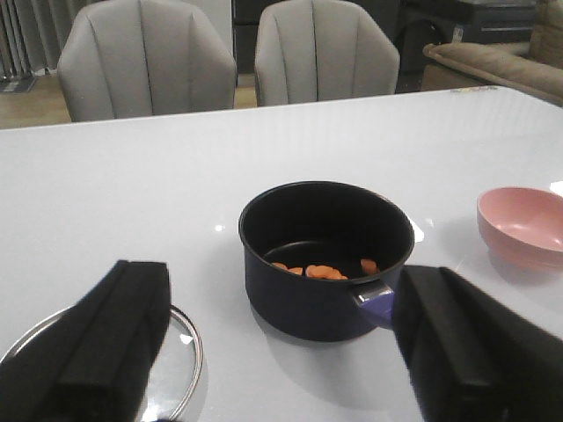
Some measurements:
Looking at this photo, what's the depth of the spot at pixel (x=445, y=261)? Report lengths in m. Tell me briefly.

Roughly 0.506 m from the viewpoint.

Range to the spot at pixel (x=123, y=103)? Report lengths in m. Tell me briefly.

Estimated at 1.290 m.

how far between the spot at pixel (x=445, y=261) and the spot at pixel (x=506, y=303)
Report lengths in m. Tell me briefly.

About 0.077 m.

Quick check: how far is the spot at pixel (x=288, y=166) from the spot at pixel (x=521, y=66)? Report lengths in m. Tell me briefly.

~1.223 m

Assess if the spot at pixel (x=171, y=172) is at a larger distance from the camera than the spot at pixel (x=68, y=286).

Yes.

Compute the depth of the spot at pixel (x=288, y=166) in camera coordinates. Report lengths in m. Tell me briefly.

0.712 m from the camera.

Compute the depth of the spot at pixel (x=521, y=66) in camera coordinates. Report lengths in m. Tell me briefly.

Approximately 1.522 m.

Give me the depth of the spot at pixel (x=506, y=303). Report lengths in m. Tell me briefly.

Its depth is about 0.454 m.

